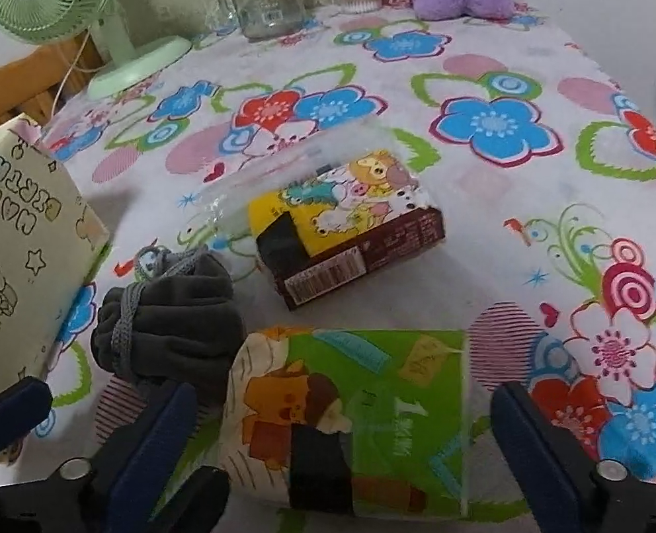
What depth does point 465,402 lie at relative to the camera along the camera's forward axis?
0.10 meters

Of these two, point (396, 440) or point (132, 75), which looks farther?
point (132, 75)

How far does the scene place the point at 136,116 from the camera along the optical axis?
372 millimetres

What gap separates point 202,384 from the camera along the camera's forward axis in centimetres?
13.1

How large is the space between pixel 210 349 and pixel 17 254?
0.12 m

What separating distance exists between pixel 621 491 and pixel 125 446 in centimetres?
10.2

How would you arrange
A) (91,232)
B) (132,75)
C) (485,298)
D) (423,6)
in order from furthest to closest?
(132,75) → (423,6) → (91,232) → (485,298)

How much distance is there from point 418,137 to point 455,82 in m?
0.08

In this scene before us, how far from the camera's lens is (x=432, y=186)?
19.7cm

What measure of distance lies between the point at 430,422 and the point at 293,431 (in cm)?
3.7

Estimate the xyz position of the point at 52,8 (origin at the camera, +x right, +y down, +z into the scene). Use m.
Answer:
(-0.335, -0.311, 0.333)

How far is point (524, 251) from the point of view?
0.522ft

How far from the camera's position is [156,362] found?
12.7 cm

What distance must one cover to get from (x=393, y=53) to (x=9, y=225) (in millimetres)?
327

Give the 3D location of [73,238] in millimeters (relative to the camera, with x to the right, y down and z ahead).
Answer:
(-143, -16, 197)

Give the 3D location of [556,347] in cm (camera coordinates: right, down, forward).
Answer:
(8.2, 2.9, 12.8)

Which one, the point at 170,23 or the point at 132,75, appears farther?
the point at 170,23

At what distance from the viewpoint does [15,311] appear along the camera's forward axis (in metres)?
0.15

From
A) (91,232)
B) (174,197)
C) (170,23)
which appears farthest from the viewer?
(170,23)

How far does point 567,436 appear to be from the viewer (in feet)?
0.24

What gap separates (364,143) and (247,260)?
86 mm

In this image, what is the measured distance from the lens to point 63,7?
33.9cm

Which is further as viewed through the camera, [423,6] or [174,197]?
[423,6]
